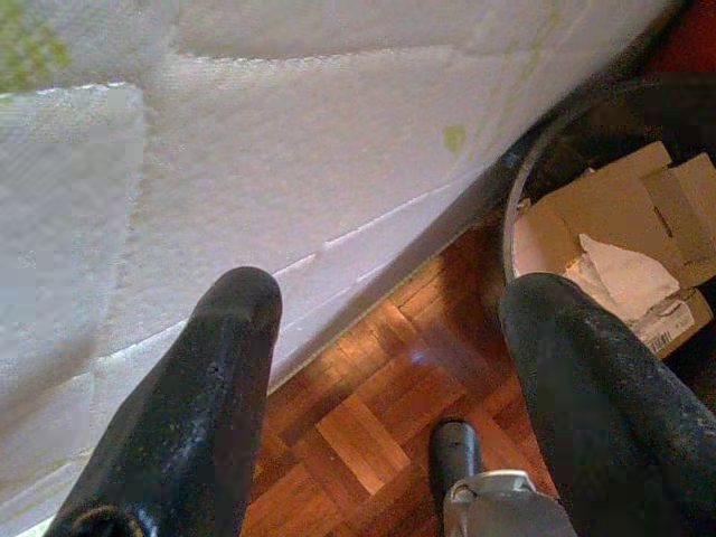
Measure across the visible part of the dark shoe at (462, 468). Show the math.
True size ≈ 6.7 cm
Endpoints: (430, 468), (482, 468)
Apparent size = 482 − 430 = 52 px
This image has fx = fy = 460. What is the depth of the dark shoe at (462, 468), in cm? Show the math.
Depth = focal length × true size ÷ apparent size = 460 × 6.7 ÷ 52 = 59.3 cm
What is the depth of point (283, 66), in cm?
9.8
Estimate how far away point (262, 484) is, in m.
0.63
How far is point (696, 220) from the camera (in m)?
0.46
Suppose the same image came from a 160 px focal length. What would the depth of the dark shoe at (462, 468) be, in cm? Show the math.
Depth = focal length × true size ÷ apparent size = 160 × 6.7 ÷ 52 = 20.6 cm
